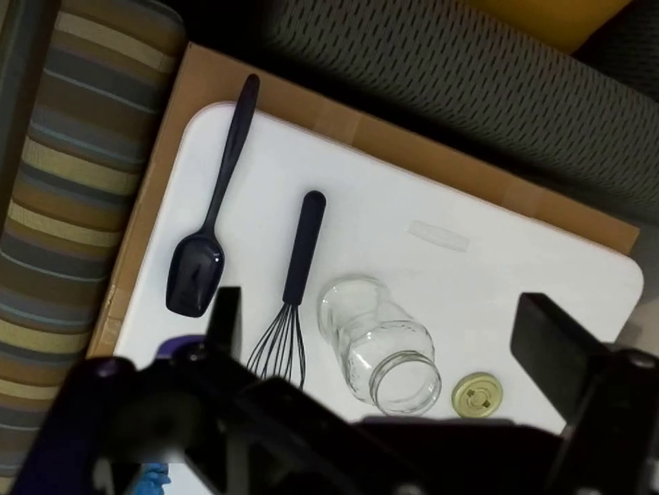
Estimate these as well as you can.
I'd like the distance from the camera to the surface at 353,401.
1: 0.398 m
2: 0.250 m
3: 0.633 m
3: 0.633 m

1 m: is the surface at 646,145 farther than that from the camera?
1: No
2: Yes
1: No

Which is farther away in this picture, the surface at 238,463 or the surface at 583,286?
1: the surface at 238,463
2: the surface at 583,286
2: the surface at 583,286

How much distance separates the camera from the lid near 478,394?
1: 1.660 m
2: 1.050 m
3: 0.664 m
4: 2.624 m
3: 0.664 m

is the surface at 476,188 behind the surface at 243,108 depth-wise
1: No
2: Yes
2: Yes

